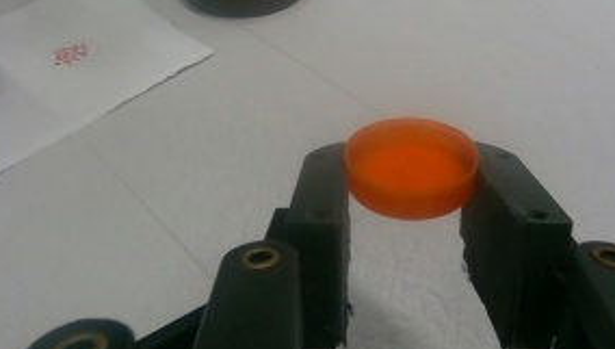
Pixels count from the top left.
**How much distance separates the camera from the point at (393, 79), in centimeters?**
Roughly 20.7 centimeters from the viewpoint.

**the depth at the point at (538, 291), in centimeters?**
Depth: 7.0 centimeters.

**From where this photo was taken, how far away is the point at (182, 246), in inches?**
Around 6.3 inches.

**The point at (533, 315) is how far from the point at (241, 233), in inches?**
Around 4.2 inches.

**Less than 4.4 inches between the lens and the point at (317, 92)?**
no

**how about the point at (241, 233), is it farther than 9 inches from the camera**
no

